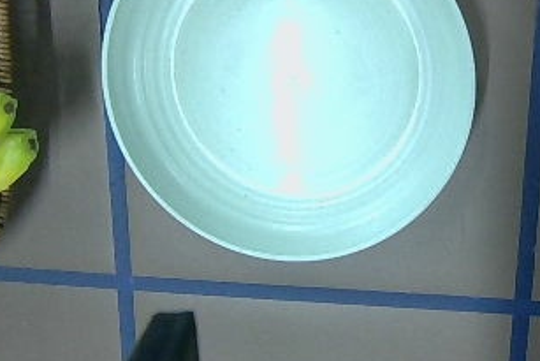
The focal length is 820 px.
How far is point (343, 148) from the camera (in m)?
0.453
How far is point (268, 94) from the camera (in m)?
0.450
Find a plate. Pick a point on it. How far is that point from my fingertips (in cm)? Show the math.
Where the fingertips would meet: pixel (444, 326), depth ≈ 15.9 cm
Plate: pixel (291, 74), depth ≈ 44.6 cm
Ahead = object depth − fingertip depth = 44.6 − 15.9 = 28.7 cm
Right of the fingertips ≈ -6.2 cm
Down from the fingertips ≈ -6.7 cm
Straight-line distance = √(ahead² + right² + down²) = √(28.7² + (-6.2)² + (-6.7)²) = 30.1 cm
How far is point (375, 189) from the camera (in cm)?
45.3
